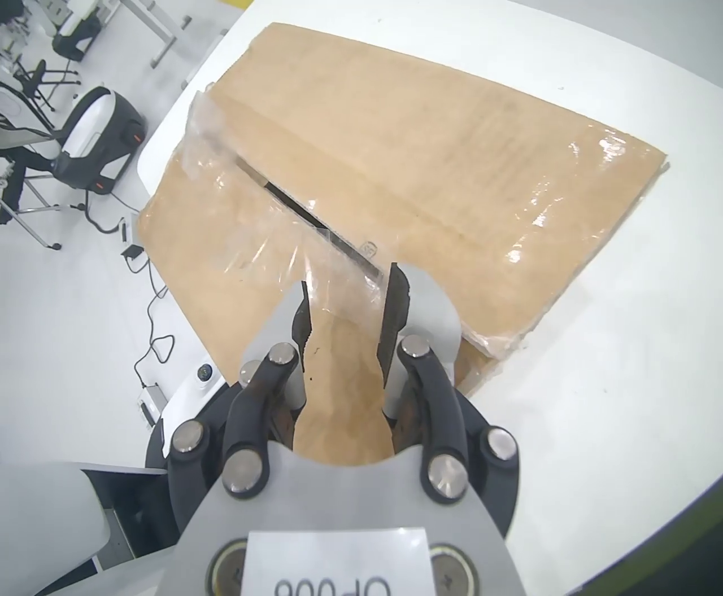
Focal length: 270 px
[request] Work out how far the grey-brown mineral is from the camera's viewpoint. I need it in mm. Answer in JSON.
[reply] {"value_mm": null}
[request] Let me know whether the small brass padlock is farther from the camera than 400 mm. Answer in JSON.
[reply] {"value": null}
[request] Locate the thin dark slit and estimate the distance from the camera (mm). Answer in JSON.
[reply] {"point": [306, 219], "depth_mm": 171}
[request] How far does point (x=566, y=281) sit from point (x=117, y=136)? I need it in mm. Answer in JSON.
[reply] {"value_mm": 2451}
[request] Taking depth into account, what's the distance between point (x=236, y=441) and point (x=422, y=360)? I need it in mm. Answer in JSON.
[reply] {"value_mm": 54}
